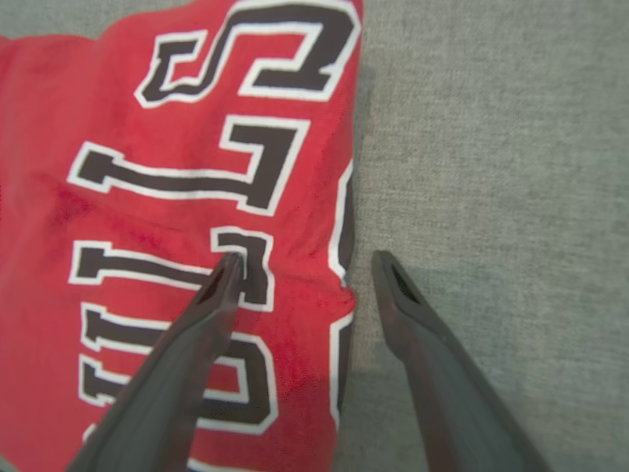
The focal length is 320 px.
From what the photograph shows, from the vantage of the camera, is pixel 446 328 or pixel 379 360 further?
pixel 379 360

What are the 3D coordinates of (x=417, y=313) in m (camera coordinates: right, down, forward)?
(0.025, 0.019, 0.081)

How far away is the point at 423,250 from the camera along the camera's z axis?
0.099m

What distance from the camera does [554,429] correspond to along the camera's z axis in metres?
0.090

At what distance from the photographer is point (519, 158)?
9.5 cm

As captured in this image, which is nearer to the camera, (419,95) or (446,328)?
(446,328)

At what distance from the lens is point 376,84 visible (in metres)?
0.105

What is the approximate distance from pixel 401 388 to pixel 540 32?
0.114 meters

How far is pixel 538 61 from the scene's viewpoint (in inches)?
3.77

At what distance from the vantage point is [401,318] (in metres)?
0.082

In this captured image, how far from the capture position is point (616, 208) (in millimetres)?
89

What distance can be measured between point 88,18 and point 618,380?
0.244m

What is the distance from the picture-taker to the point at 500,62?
98 mm

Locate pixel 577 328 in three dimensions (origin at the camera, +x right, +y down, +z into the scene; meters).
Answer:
(0.071, 0.025, 0.090)

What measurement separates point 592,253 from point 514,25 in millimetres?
70

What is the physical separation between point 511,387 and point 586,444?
24 mm

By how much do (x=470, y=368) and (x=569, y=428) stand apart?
0.050 meters

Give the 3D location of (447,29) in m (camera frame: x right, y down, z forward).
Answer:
(0.042, -0.065, 0.102)

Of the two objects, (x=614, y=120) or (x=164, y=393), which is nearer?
(x=164, y=393)

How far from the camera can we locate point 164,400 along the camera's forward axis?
6.0 cm

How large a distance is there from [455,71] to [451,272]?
2.42 inches
